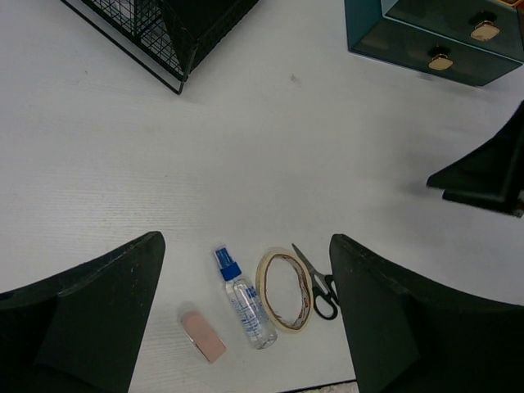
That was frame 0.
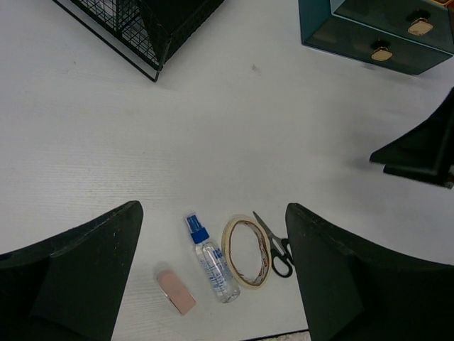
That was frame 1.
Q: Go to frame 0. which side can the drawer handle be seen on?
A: right
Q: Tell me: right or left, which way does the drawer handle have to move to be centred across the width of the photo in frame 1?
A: left
